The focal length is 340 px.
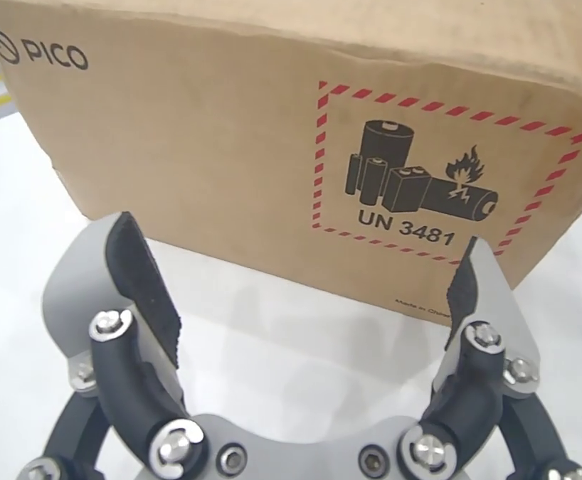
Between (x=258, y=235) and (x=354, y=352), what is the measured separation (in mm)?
92

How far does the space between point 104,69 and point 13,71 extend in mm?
62

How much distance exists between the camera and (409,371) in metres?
0.202

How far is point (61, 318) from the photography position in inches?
3.34

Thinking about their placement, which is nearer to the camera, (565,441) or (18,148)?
(565,441)

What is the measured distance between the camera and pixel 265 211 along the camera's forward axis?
7.54 inches

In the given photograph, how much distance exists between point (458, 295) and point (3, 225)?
13.27 inches

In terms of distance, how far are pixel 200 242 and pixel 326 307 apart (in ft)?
0.321

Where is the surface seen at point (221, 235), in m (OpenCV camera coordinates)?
(-0.045, -0.004, 0.225)

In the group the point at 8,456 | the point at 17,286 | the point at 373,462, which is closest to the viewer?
the point at 373,462

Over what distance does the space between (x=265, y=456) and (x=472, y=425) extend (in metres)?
0.041

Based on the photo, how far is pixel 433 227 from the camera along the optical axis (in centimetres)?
16.1

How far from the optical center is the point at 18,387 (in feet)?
0.656

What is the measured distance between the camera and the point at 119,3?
0.126 metres

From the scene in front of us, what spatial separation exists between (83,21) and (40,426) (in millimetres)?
207

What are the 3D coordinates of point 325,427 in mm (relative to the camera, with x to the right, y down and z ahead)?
(19, 101, 185)

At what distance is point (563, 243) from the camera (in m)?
0.275

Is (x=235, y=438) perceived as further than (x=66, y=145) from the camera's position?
No

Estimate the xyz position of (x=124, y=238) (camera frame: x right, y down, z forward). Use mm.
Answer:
(-47, 0, 97)

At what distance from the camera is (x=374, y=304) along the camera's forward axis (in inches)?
8.92

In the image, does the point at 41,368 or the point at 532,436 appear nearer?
the point at 532,436

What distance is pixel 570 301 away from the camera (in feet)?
0.790

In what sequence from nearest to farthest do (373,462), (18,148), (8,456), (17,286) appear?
1. (373,462)
2. (8,456)
3. (17,286)
4. (18,148)
